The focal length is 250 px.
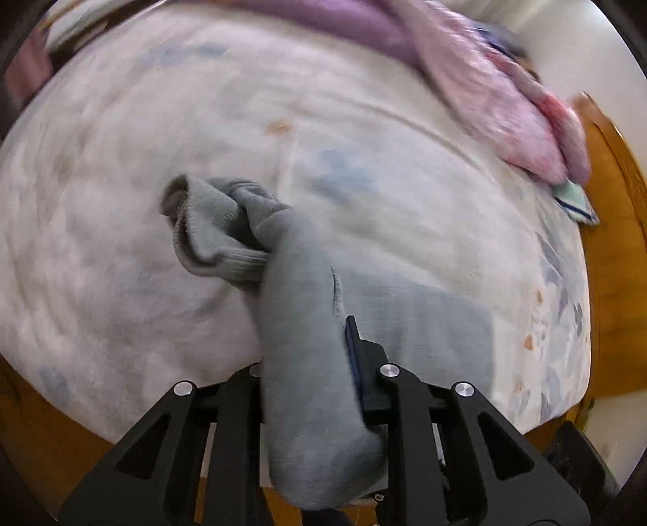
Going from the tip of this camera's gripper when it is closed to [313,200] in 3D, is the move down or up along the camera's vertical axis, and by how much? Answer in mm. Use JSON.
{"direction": "up", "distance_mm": 97}

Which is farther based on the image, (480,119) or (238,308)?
(480,119)

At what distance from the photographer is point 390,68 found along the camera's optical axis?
43.8cm

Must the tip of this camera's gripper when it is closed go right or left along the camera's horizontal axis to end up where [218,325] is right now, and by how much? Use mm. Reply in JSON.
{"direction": "left", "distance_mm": 91}

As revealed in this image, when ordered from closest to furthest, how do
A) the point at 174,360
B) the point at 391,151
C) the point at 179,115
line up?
the point at 174,360, the point at 179,115, the point at 391,151

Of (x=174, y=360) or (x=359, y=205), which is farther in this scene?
(x=359, y=205)

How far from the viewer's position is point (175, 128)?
0.222 metres

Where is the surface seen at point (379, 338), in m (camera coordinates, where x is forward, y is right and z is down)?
(0.229, 0.054, 0.076)

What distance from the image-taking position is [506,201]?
1.468ft

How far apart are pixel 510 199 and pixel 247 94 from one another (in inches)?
23.50

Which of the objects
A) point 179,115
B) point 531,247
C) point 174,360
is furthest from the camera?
point 531,247

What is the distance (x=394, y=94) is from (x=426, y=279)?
0.366 meters

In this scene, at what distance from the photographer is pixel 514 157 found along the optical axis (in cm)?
50.2

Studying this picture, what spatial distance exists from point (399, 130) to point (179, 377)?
44.5cm

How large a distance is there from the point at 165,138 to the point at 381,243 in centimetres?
28.0

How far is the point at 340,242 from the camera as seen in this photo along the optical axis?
25.6 cm

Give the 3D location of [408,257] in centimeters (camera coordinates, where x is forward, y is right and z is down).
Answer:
(28.5, 10.1, -0.4)

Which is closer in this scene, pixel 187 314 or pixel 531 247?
pixel 187 314

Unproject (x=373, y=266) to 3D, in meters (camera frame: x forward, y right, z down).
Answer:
(0.263, 0.053, 0.007)

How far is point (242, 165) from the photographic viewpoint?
237 millimetres

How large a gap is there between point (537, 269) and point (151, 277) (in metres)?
0.711

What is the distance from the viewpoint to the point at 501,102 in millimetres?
468

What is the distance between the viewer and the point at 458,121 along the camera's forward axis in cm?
47.5

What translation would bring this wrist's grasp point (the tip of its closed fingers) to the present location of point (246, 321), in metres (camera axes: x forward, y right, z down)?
(0.074, -0.068, 0.019)

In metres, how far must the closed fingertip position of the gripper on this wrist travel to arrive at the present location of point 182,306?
0.136

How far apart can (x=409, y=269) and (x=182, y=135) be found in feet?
1.013

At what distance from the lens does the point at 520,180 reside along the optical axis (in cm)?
53.1
